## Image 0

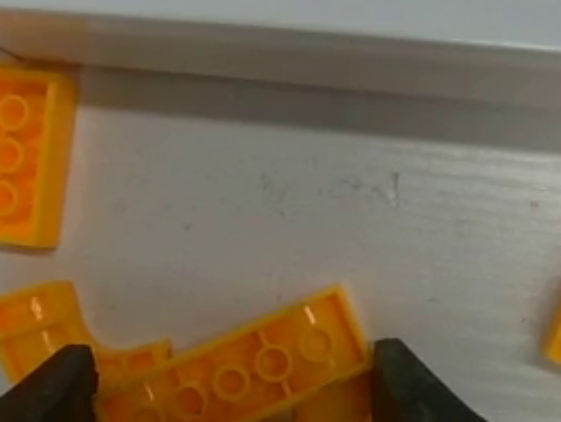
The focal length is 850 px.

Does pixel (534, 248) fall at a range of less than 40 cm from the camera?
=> yes
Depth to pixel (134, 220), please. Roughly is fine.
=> approx. 16 cm
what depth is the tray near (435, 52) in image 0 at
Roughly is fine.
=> approx. 12 cm
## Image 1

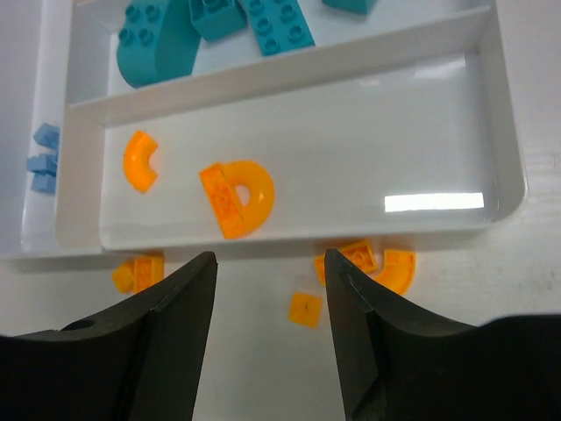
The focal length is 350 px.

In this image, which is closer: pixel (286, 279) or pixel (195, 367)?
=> pixel (195, 367)
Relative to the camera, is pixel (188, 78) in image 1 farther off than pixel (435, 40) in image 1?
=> yes
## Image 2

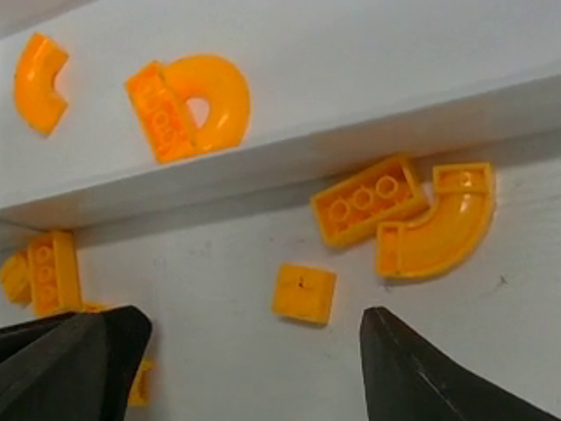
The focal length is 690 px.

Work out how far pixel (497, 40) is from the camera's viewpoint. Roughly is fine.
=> approx. 20 cm
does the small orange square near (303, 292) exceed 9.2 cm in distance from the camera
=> yes
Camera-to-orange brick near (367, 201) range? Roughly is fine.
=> approx. 21 cm
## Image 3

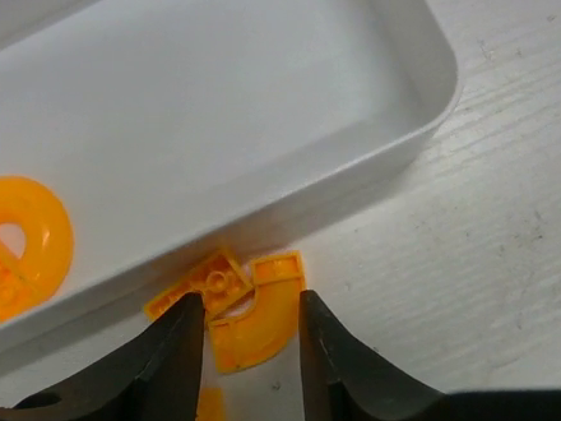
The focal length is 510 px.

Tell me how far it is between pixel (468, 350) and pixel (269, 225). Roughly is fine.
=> approx. 7 cm
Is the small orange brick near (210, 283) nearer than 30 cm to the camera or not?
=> yes
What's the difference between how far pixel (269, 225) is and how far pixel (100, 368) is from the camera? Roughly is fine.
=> approx. 6 cm
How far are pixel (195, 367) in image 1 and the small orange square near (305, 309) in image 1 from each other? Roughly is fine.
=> approx. 9 cm
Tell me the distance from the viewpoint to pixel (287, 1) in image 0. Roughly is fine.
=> approx. 16 cm
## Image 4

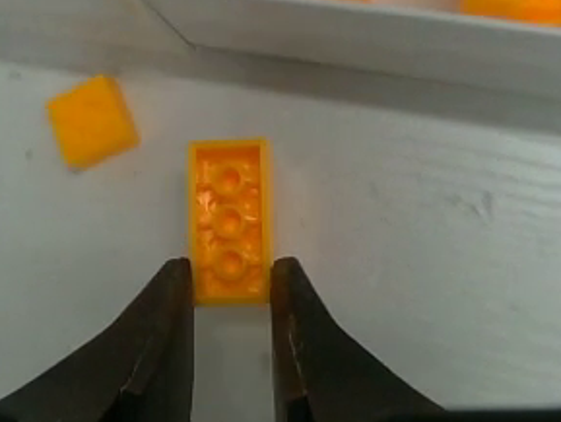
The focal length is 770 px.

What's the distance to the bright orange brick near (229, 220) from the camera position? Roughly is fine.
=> approx. 15 cm
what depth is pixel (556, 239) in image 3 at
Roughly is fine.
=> approx. 15 cm
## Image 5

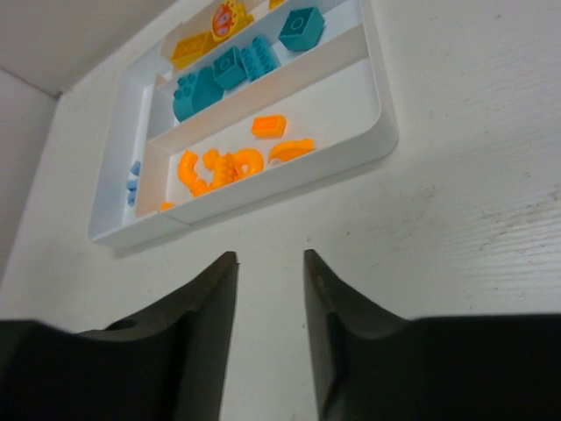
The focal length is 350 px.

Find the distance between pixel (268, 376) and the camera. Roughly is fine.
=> approx. 25 cm
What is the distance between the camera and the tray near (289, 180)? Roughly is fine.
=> approx. 27 cm
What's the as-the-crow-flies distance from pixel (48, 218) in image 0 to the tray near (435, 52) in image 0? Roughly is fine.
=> approx. 8 cm
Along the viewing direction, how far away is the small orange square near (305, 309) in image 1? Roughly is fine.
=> approx. 19 cm
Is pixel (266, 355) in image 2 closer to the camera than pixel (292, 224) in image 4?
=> no
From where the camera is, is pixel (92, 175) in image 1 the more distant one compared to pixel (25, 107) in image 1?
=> no
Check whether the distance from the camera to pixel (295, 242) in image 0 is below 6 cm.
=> no
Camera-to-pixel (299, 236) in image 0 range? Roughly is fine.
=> approx. 16 cm
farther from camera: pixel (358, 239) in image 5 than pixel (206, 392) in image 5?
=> yes
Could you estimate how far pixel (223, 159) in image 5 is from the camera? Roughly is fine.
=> approx. 31 cm
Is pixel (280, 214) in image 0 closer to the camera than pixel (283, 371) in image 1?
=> yes
